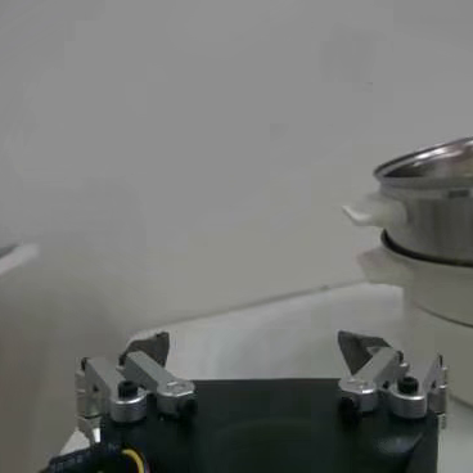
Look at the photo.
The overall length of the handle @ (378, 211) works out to 6.1 cm.
